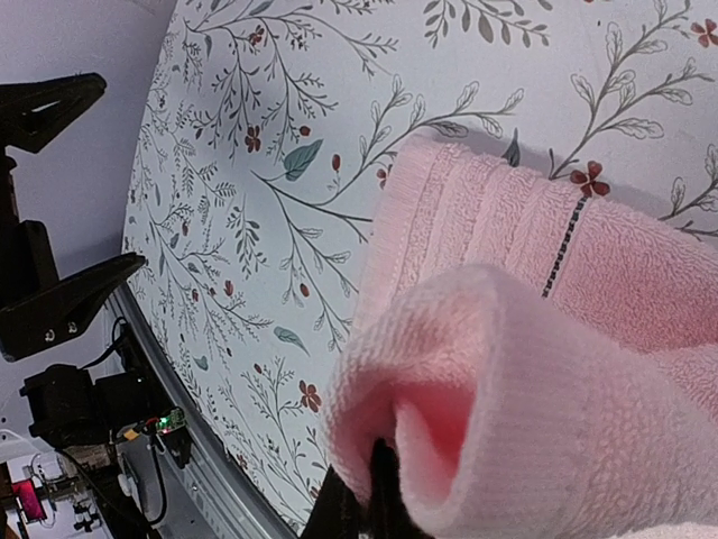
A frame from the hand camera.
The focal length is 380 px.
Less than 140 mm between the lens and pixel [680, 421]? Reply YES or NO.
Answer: YES.
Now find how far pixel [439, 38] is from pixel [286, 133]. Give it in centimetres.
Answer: Approx. 10.3 cm.
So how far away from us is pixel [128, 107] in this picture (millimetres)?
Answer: Approx. 392 mm.
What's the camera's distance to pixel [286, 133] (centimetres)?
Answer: Approx. 20.9 cm.
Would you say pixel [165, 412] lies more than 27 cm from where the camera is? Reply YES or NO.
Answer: YES.
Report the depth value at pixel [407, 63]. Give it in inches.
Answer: Approx. 6.1 in.
